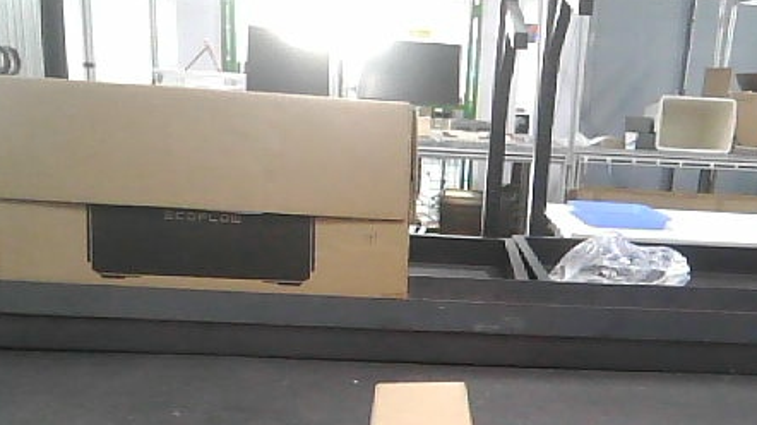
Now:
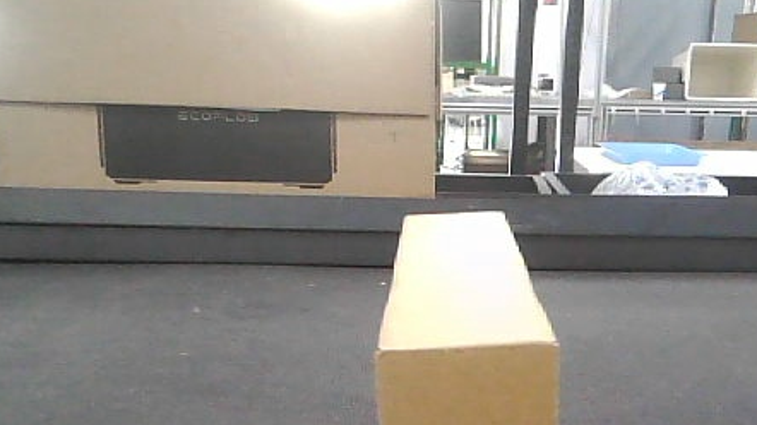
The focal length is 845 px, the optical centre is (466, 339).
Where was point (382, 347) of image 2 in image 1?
out of view
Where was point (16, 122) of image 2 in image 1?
[7, 218]
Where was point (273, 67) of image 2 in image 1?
[256, 174]
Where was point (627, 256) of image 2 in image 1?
[587, 355]
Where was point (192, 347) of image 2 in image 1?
out of view
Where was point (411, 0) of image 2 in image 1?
[390, 115]
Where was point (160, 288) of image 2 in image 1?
[141, 385]
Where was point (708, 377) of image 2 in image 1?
out of view
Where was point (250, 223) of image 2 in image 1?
[230, 319]
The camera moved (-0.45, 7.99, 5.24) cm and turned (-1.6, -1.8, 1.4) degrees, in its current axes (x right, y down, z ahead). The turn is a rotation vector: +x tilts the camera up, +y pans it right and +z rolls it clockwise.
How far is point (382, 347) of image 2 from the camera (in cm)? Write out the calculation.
Same point in image 1: out of view, so can't triangulate
Depth ~ 25.0 cm
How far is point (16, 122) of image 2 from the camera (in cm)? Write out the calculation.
Same point in image 1: (7, 218)
Lens distortion: small
Without the rotation = (7, 218) rotated by (1.6, 1.8, -1.4) degrees = (36, 207)
Parallax in y = 207 - 122 = 85 px
Pixels from centre = 207 - 339 = -132 px
Depth = (focal length * move down - pixels from centre * move ahead) / parallax = (845 * 7.99 - (-132) * 5.24) / 85 = (6751.55 - (-691.68)) / 85 = 7443.23 / 85 = 87.6 cm
